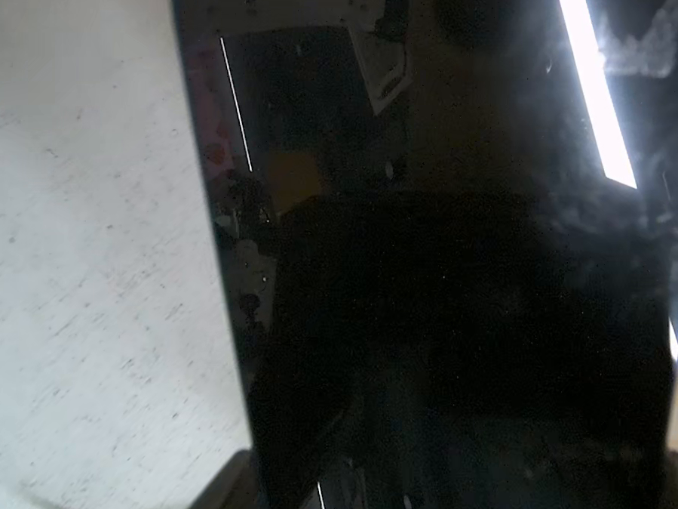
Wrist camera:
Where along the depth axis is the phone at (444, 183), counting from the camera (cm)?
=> About 7.3 centimetres
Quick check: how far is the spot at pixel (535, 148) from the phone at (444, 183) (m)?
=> About 0.014 metres
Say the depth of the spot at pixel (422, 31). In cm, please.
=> About 6.5 centimetres
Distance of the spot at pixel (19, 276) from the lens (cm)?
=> About 18.9 centimetres
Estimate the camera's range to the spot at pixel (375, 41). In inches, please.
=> About 2.7 inches
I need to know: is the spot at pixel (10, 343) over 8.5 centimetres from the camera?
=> Yes
